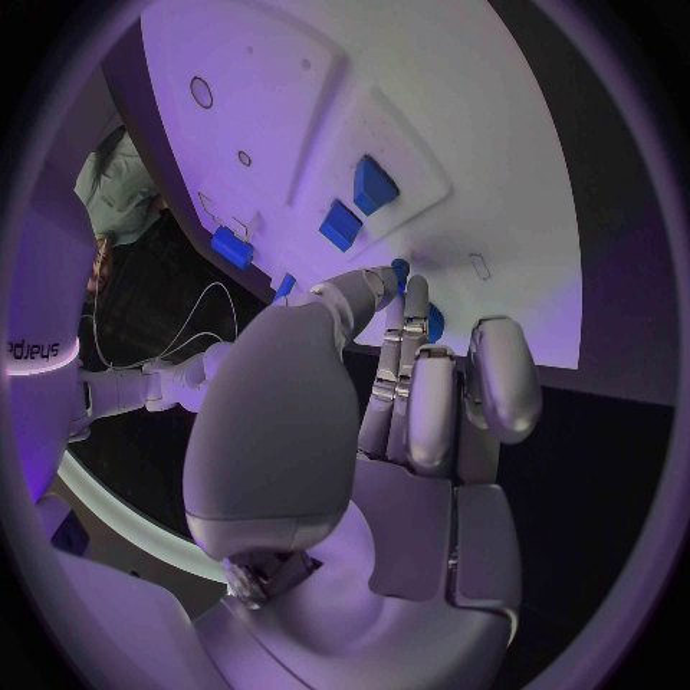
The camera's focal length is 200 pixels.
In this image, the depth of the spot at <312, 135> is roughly 3.2 inches.
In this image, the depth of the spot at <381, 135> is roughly 2.5 inches.
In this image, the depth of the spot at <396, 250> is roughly 5.3 inches.
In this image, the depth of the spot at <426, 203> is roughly 3.3 inches.
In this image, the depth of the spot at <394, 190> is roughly 3.3 inches.
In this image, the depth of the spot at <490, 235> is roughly 3.2 inches.
